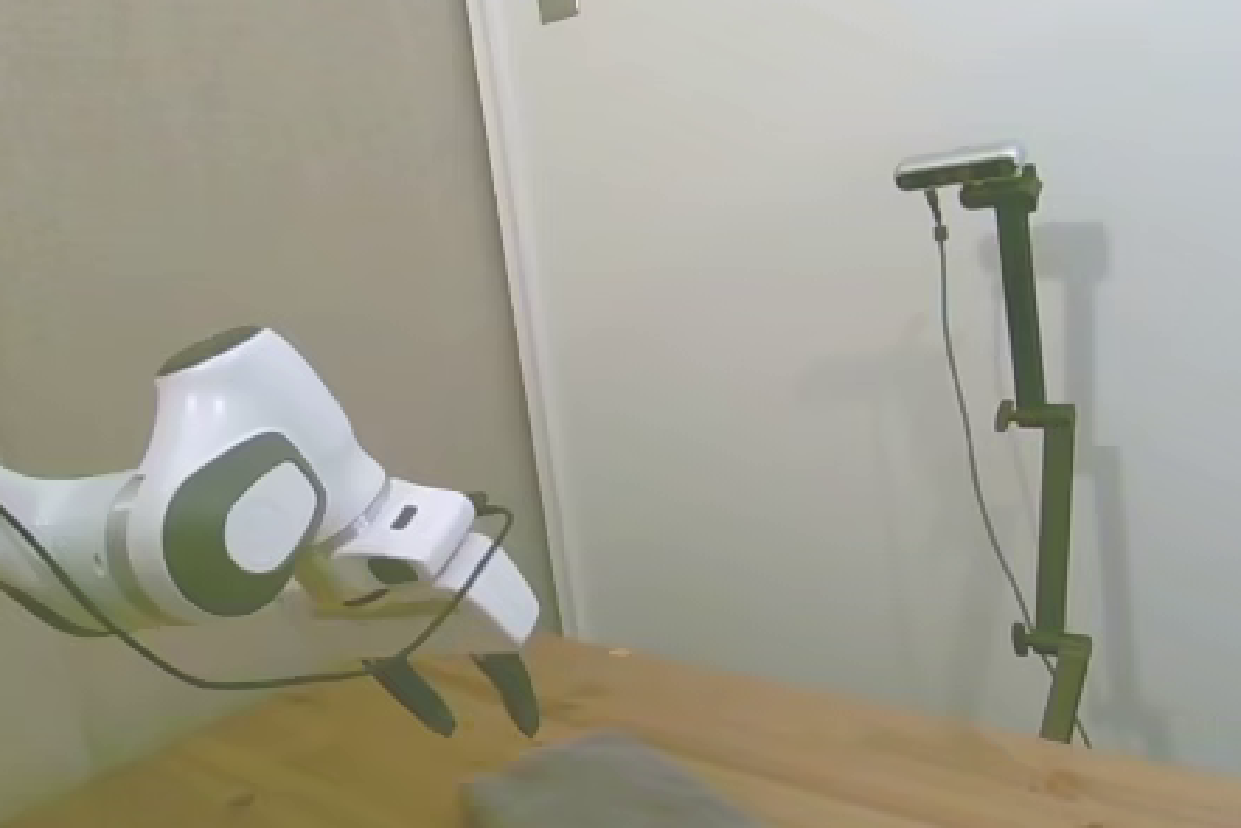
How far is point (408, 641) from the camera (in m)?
0.757
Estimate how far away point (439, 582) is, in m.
0.684
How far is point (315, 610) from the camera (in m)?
0.779
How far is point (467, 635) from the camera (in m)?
0.727
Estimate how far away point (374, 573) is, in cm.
68.8
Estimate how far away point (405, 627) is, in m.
0.747
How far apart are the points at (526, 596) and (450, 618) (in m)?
0.052
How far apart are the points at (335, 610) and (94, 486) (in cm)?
19.1
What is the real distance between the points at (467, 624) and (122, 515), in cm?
22.4
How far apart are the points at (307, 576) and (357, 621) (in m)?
0.076
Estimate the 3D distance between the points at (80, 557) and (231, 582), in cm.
9.6
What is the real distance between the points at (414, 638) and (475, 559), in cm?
9.4
